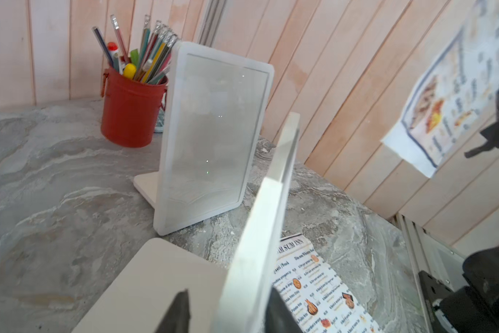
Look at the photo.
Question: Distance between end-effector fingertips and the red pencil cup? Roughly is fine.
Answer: 14 inches.

